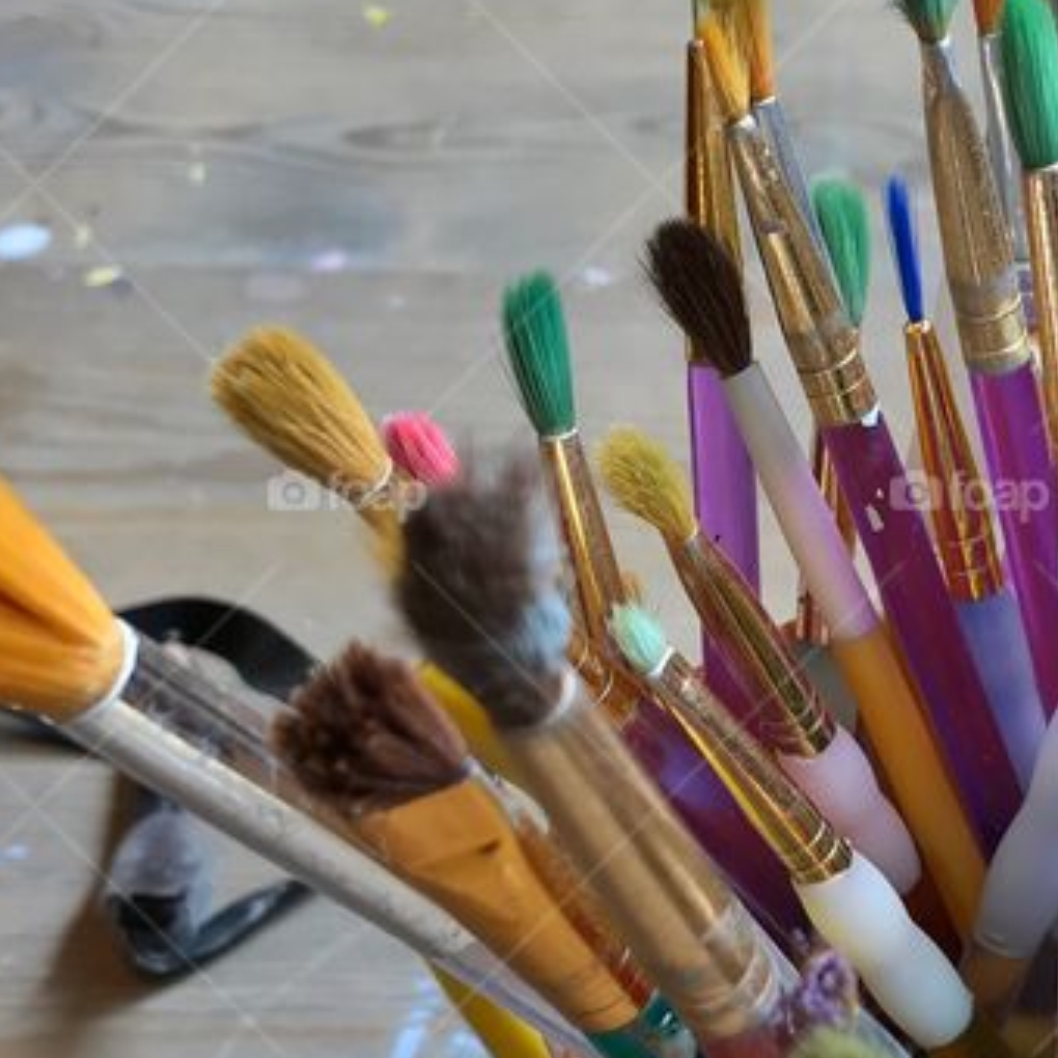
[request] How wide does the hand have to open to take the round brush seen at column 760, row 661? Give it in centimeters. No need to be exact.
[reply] 1 cm
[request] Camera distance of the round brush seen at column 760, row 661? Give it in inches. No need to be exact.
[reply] 16 in
